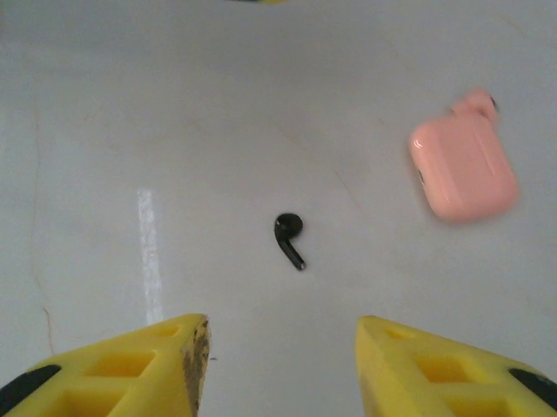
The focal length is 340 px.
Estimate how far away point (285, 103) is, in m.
0.217
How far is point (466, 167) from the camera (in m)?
0.177
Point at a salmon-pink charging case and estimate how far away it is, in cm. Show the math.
Pixel: (468, 182)
Edges: (449, 114), (477, 218)
Size in the image = sqrt((477 - 449)^2 + (218 - 114)^2) = 108 px
Physical size: about 5.9 cm
Depth = focal length * physical size / size in the image = 340 * 5.9 / 108 = 18.6 cm
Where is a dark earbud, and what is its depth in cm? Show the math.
Pixel: (289, 225)
Edges: (287, 213), (291, 260)
Size in the image = sqrt((291 - 287)^2 + (260 - 213)^2) = 47 px
Physical size: about 2.7 cm
Depth = focal length * physical size / size in the image = 340 * 2.7 / 47 = 19.5 cm
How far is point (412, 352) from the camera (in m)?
0.069
